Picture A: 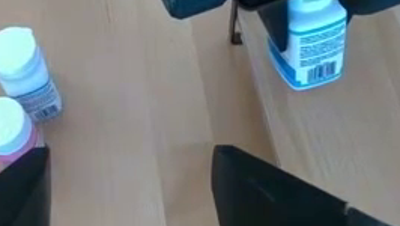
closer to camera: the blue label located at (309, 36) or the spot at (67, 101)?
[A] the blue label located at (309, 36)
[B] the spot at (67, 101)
A
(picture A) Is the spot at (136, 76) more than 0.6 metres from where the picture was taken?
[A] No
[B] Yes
A
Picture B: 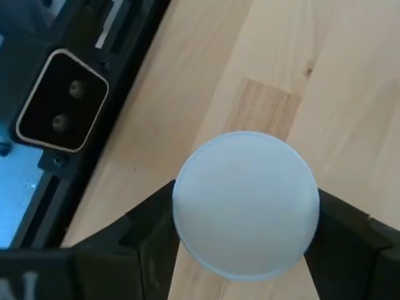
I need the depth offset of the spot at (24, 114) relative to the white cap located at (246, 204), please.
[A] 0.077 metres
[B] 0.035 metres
B
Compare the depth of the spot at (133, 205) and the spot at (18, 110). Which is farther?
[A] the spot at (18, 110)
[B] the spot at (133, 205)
B
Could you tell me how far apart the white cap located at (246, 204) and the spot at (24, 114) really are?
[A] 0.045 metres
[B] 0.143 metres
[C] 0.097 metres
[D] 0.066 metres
C
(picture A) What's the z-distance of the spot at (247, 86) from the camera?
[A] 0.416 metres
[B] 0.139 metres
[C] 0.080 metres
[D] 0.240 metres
A
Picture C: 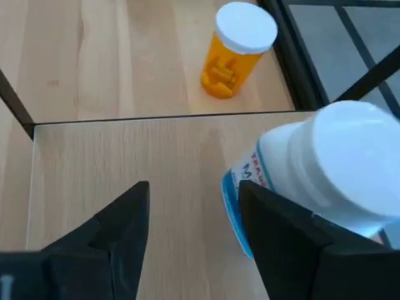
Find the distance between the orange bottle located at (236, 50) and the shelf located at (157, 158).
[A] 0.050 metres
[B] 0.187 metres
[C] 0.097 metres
C
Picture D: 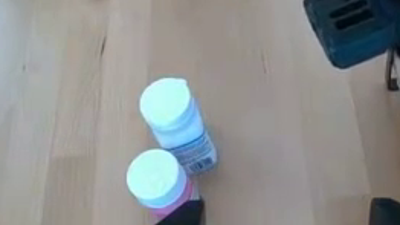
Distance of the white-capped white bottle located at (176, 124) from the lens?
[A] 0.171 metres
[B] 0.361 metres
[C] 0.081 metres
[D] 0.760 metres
B
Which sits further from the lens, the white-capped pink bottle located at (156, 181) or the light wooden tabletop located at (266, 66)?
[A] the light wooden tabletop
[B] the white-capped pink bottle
A
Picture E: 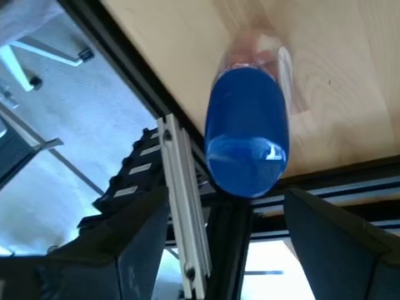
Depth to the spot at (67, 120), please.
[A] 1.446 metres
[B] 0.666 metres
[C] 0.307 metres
A
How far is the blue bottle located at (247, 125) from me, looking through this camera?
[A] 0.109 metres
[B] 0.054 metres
A
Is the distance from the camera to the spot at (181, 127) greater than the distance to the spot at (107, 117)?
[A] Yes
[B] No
B
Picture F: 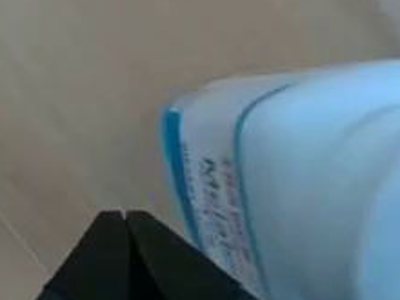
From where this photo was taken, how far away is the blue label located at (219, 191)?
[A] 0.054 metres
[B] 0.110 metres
B
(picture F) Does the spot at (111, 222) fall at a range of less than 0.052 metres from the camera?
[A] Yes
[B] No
B
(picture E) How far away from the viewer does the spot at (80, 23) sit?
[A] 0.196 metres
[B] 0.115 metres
A
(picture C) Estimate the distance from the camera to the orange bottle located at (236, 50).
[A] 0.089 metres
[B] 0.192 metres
B
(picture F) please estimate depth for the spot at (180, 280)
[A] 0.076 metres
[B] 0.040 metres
A
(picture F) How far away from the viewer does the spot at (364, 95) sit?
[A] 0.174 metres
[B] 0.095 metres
B
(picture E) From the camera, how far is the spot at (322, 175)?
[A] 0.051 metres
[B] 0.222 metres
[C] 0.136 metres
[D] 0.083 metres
B
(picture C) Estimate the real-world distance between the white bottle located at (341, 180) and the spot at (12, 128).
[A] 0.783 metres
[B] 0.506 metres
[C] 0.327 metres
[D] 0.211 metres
D
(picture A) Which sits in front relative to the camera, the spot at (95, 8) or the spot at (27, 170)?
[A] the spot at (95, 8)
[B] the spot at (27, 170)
B
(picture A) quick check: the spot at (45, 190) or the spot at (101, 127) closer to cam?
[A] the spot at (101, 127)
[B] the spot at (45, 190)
B
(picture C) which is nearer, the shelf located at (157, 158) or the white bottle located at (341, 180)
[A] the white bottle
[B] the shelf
A
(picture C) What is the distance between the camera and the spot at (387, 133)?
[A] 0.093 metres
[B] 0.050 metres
A
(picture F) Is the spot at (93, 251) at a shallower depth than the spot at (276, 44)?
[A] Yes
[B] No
A
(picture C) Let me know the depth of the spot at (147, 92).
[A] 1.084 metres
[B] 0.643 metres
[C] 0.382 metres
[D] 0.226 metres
D
